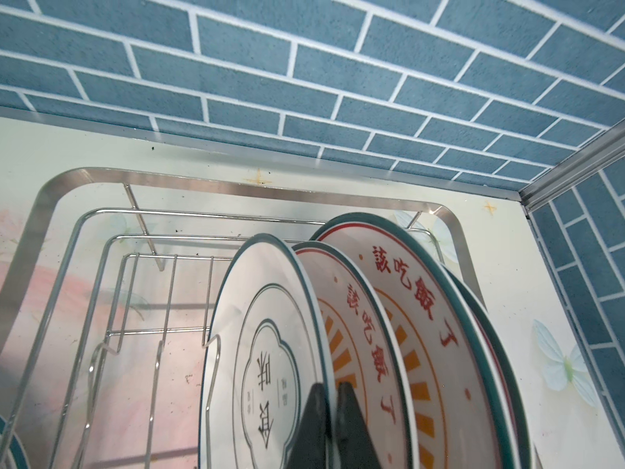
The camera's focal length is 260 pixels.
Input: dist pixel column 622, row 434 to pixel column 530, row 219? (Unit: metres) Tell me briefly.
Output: ~0.342 m
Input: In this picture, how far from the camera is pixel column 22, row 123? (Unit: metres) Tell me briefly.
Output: 0.306 m.
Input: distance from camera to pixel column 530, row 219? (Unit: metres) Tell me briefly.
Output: 0.504 m.
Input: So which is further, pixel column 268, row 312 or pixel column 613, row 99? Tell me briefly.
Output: Farther: pixel column 613, row 99
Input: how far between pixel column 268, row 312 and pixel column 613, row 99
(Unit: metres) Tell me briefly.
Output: My estimate is 0.511 m.
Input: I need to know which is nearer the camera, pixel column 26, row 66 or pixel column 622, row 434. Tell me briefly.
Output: Pixel column 26, row 66.
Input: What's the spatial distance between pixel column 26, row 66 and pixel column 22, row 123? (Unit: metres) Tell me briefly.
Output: Around 0.053 m.
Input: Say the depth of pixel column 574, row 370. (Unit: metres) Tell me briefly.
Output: Pixel column 574, row 370 sits about 0.333 m away.
